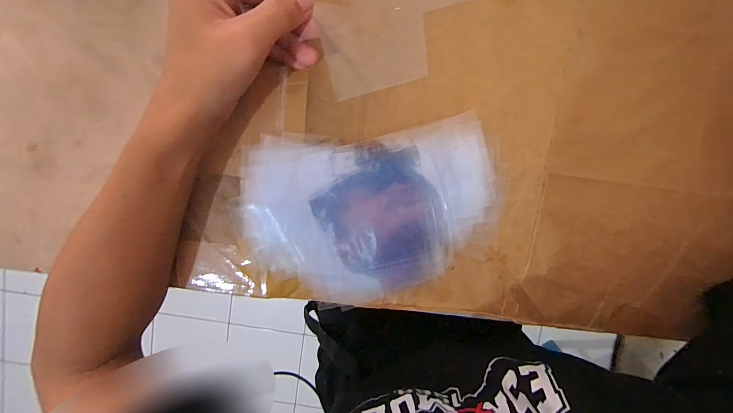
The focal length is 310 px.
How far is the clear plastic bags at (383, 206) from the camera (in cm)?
27.0
